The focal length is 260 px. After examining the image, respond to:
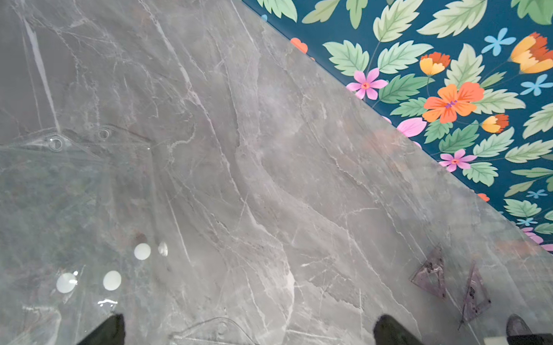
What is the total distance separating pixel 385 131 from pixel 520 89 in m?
0.185

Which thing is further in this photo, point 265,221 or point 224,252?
point 265,221

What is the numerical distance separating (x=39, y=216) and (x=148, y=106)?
0.422ft

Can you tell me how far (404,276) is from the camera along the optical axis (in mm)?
360

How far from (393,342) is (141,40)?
1.059 ft

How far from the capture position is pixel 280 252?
0.273 m

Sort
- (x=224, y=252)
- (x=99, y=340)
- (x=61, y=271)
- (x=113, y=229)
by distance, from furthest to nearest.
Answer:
(x=224, y=252)
(x=113, y=229)
(x=61, y=271)
(x=99, y=340)

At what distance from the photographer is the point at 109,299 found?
182mm

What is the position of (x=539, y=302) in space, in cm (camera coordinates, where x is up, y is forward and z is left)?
(-24.1, 54.0, -51.4)

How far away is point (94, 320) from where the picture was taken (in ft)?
0.568

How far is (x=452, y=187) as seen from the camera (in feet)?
1.695

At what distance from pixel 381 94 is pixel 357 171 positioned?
0.168 m

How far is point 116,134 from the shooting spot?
226mm

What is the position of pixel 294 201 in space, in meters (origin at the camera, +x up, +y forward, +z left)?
(-0.033, 0.307, -0.020)

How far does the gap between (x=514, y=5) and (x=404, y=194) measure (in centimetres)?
25.3

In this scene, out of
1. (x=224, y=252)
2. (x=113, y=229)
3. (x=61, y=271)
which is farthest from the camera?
(x=224, y=252)

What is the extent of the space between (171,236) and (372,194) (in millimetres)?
286

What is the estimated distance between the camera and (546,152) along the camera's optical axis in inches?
19.08

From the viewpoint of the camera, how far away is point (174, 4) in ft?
1.033

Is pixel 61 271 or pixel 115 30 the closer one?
pixel 61 271

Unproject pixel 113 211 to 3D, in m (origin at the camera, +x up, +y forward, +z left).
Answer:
(-0.031, 0.203, 0.137)

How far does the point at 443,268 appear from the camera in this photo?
415mm
